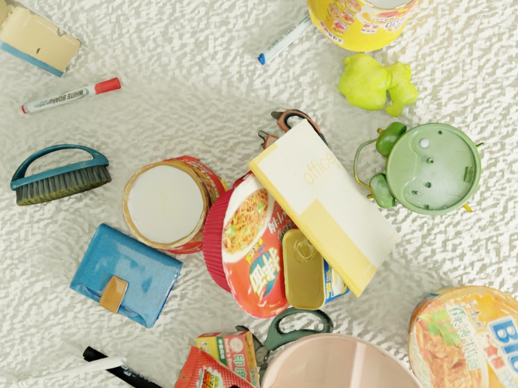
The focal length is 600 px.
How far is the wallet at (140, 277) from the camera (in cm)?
84.5
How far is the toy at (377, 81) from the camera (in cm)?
79.3
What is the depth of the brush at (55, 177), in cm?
83.8
